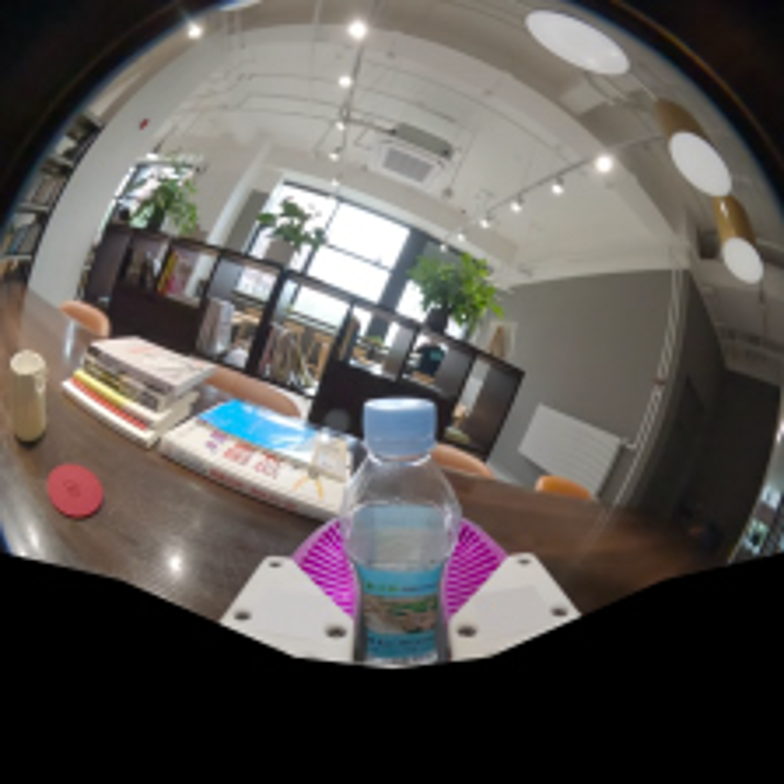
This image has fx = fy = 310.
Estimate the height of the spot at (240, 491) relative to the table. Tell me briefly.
The spot at (240, 491) is 0.0 centimeters above the table.

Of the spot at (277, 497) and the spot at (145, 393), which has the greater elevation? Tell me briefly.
Of the spot at (277, 497) and the spot at (145, 393), the spot at (145, 393) is higher.

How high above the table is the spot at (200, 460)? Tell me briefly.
The spot at (200, 460) is 2.1 centimeters above the table.

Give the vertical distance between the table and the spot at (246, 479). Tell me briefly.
Relative to the table, the height of the spot at (246, 479) is 2.4 centimeters.

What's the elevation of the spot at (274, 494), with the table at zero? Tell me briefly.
The spot at (274, 494) is 1.8 centimeters above the table.

